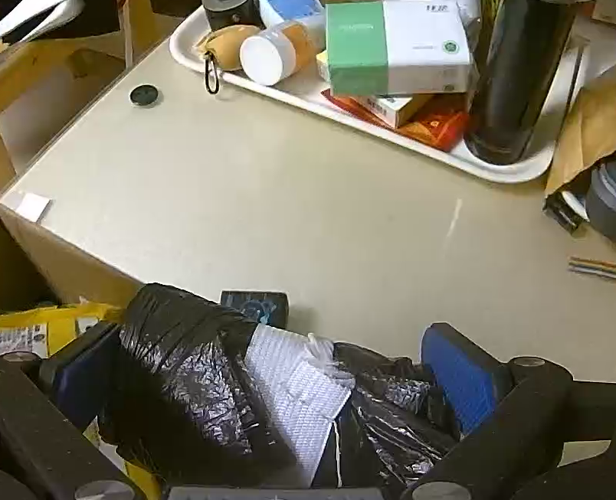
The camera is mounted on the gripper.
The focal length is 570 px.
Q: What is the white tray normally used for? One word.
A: Holding
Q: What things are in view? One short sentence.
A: A table holds a white tray with a green-and-white box, a dark bottle and other items, and a black plastic bundle with a white band is between the gripper's jaws.
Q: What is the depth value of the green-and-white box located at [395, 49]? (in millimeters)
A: about 488 millimetres
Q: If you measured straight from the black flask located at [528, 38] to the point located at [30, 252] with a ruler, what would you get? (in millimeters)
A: about 393 millimetres
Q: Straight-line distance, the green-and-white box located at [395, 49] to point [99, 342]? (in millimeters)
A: about 438 millimetres
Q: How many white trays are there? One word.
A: One
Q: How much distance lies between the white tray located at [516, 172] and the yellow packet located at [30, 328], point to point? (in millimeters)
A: about 428 millimetres
